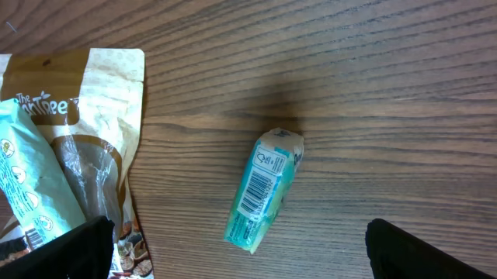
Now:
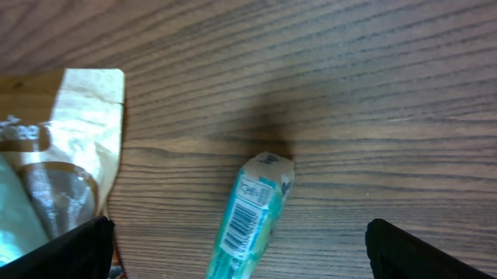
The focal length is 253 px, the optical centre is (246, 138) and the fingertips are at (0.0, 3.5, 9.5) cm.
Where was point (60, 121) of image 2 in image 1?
[87, 97]
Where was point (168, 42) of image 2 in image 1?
[187, 22]
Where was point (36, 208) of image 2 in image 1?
[68, 177]
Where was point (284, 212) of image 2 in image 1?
[294, 184]
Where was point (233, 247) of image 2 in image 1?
[249, 210]
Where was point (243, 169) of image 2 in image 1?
[259, 140]
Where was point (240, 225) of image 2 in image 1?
[256, 190]
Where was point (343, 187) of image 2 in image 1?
[349, 161]
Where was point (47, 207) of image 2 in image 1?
[78, 176]
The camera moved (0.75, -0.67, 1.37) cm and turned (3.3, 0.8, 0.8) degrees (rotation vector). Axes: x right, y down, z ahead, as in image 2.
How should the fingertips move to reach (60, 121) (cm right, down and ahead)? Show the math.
Match in image 1: (87, 97)
Lens distortion: small
With the camera's turn undone = (87, 97) rotated by (-3.3, -0.8, -0.8) degrees = (83, 114)
Disparity in x = 83 - 60 = 23 px
Pixels from centre = 83 - 246 = -163 px
Depth = (focal length · move right - pixels from centre · move ahead) / disparity = (253 · 0.75 - (-163) · 1.37) / 23 = (189.75 - (-223.31)) / 23 = 413.06 / 23 = 18.0 cm
Right of the camera ≈ -13.4 cm
Down from the camera ≈ -1.2 cm
Offset = (right, down, depth) - fingertips = (-13.4, -1.2, 18.0) - (0.0, 3.5, 9.5) = (-13.4, -4.7, 8.5) cm
Would the fingertips close on that exact spot? no
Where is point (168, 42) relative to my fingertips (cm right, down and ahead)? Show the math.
Match in image 1: (187, 22)
Lens distortion: small
With the camera's turn undone = (187, 22) rotated by (-3.3, -0.8, -0.8) degrees = (183, 40)
Disparity in x = 183 - 168 = 15 px
Pixels from centre = 183 - 246 = -63 px
Depth = (focal length · move right - pixels from centre · move ahead) / disparity = (253 · 0.75 - (-63) · 1.37) / 15 = (189.75 - (-86.31)) / 15 = 276.06 / 15 = 18.4 cm
Right of the camera = (x - centre x) · depth / focal length = (168 - 246) · 18.4 / 253 = -5.7 cm
Down from the camera = (y - centre y) · depth / focal length = (42 - 138) · 18.4 / 253 = -7.0 cm
Offset = (right, down, depth) - fingertips = (-5.7, -7.0, 18.4) - (0.0, 3.5, 9.5) = (-5.7, -10.5, 8.9) cm
Would the fingertips close on that exact spot? no
